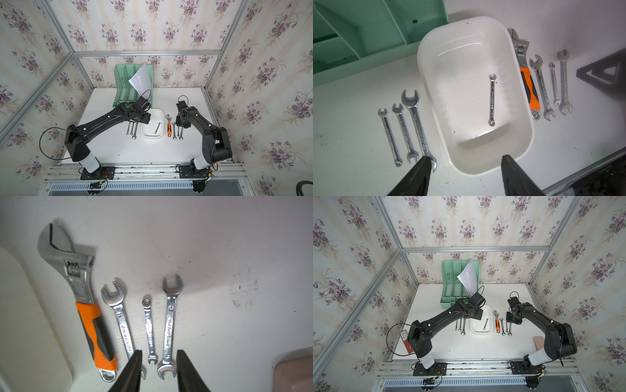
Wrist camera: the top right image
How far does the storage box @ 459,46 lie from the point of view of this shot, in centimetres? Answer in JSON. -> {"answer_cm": 24.7}
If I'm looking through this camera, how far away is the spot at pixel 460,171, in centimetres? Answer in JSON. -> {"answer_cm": 19.5}
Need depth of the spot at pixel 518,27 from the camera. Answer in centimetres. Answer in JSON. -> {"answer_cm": 26.4}
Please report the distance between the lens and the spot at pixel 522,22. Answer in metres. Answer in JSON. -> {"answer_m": 0.265}
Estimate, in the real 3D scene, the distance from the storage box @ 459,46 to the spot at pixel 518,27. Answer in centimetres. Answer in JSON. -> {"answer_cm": 14.5}
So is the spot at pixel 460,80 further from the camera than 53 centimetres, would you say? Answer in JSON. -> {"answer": false}
